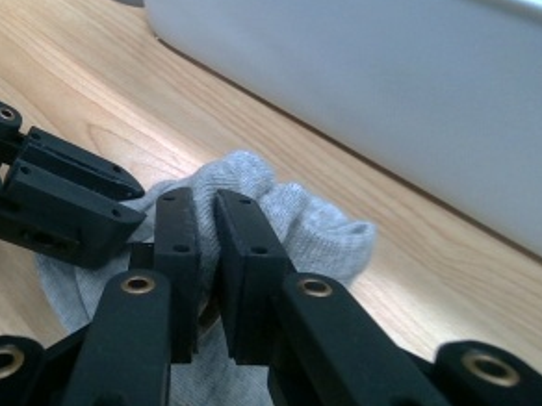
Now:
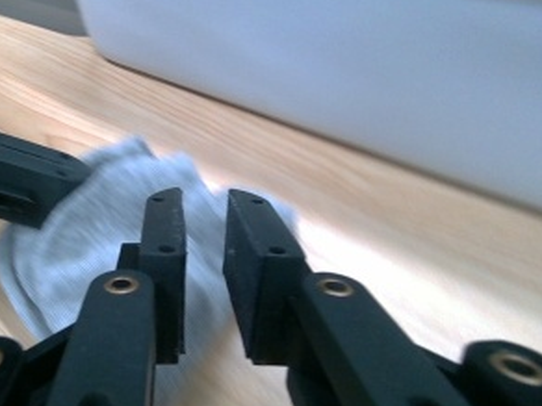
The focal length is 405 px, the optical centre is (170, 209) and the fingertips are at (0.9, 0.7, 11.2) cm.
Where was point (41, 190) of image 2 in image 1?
[91, 230]
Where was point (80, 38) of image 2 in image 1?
[132, 8]
